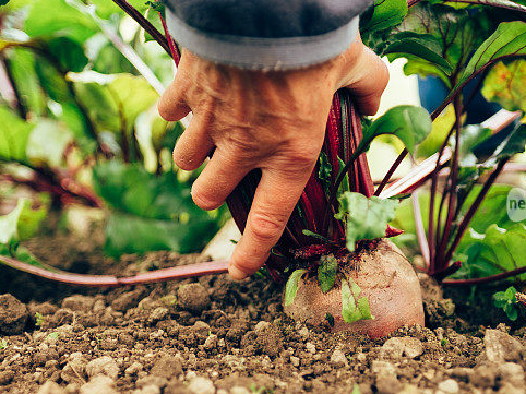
closer to viewer the gray knit cuff vs the beet root bulb @ 372,286: the gray knit cuff
line length the beet root bulb @ 372,286 to the gray knit cuff @ 263,46: 0.147 m
the spot at 407,307/the spot at 330,8 farther from lens: the spot at 407,307
the spot at 229,2 vs the spot at 312,285 farther: the spot at 312,285
